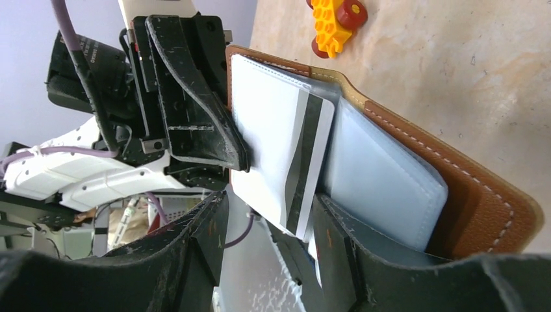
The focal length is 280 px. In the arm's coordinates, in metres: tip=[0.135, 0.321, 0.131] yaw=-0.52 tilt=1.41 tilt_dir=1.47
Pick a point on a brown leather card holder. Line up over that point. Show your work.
Brown leather card holder: pixel (490, 220)
Spot straight below the gripper: (284, 197)
Gap right in the picture ≈ 0.090 m
Gap up in the picture ≈ -0.014 m
Picture right, in the arm's axes = (cos(yaw), sin(yaw)) = (cos(-0.52), sin(-0.52)) = (0.868, -0.497)
Picture up, in the arm's axes = (-sin(yaw), cos(yaw)) = (0.497, 0.868)
Move = gap right × picture right + gap up × picture up = 0.090 × (0.868, -0.497) + (-0.014) × (0.497, 0.868) = (0.071, -0.057) m
New position = tip + move = (0.135, 0.321) + (0.071, -0.057) = (0.206, 0.264) m
Length of the move = √(0.071² + (-0.057)²) = 0.091 m
Lined up before moving (within 0.02 m)? 0.091 ≥ 0.02, so no
